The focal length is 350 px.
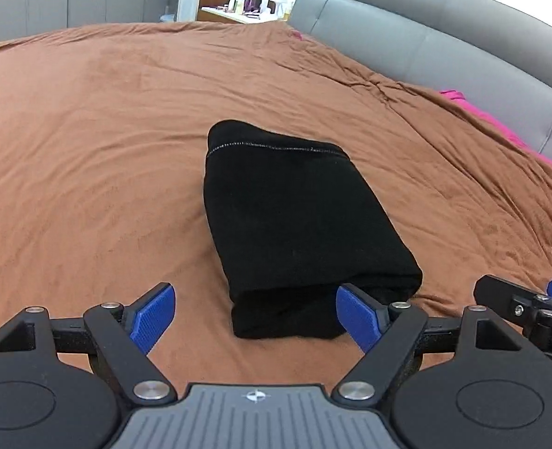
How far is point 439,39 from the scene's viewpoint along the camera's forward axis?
138.3 cm

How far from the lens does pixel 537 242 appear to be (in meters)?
0.564

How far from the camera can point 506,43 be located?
112.6cm

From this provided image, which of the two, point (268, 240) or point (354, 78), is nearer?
point (268, 240)

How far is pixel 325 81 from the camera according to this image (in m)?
1.054

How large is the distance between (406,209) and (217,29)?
1334 mm

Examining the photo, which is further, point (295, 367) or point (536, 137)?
point (536, 137)

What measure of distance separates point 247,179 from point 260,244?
0.277 feet

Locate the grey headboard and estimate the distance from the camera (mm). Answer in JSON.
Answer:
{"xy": [463, 33], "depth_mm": 1287}

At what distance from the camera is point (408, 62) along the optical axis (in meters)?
1.500

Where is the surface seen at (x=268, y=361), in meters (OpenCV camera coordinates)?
(-0.006, 0.124, 0.306)

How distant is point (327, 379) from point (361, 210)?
203 mm

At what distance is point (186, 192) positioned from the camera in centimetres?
46.2

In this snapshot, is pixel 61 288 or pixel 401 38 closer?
pixel 61 288

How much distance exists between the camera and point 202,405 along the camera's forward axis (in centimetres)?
6.5

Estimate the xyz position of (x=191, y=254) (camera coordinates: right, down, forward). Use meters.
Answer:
(-0.092, 0.033, 0.380)

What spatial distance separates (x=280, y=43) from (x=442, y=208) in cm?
112.0

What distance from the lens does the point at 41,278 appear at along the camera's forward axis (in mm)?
302
